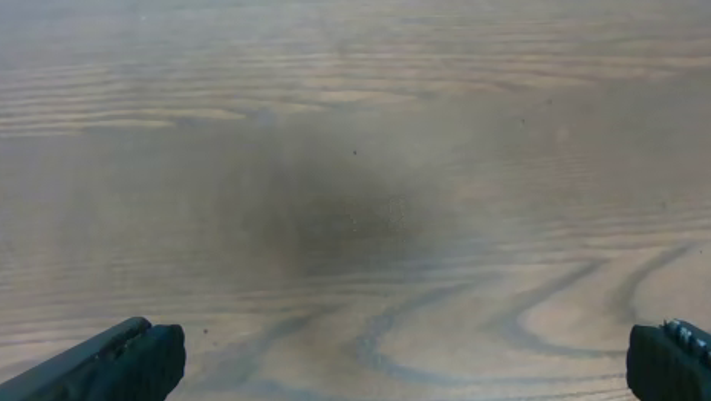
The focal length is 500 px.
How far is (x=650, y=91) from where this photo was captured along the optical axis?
18.35 inches

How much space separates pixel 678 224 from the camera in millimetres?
403

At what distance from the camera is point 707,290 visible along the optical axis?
0.377 metres

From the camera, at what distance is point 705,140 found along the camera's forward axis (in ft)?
1.441

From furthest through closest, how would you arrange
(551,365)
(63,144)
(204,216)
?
(63,144) → (204,216) → (551,365)

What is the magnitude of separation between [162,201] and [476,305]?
0.266m

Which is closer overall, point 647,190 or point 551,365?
point 551,365

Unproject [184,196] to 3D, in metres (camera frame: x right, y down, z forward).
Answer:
(-0.139, -0.004, 0.426)

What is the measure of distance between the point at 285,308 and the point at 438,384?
0.125m

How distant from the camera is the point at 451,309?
14.93 inches

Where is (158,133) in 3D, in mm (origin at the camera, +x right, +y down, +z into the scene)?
(-171, -59, 454)

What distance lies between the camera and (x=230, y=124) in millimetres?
457

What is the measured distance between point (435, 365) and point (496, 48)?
12.49 inches

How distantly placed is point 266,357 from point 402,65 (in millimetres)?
292

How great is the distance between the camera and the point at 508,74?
47.7 centimetres

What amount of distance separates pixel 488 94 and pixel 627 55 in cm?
16.6

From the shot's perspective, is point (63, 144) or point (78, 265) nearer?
point (78, 265)

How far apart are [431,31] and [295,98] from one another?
0.527ft

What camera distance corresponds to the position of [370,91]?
1.545 feet

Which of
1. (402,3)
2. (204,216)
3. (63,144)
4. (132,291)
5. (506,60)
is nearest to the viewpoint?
(132,291)

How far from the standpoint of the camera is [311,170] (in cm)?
43.4

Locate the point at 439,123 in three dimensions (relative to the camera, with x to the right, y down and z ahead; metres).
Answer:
(0.079, -0.072, 0.454)
